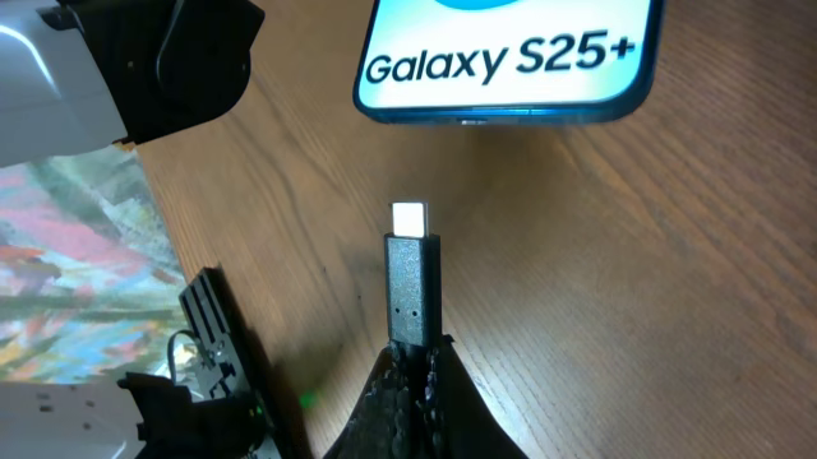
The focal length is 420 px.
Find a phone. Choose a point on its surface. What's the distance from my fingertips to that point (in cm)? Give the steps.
Where the fingertips would meet: at (403, 379), depth ≈ 9.5 cm
Phone: at (472, 61), depth ≈ 10.0 cm
Ahead = object depth − fingertip depth = 10.0 − 9.5 = 0.5 cm
Right of the fingertips ≈ 1.7 cm
Down from the fingertips ≈ -7.5 cm
Total distance = √(ahead² + right² + down²) = √(0.5² + 1.7² + (-7.5)²) = 7.7 cm
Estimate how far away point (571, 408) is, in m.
0.312
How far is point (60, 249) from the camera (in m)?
0.818
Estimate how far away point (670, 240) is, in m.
0.304
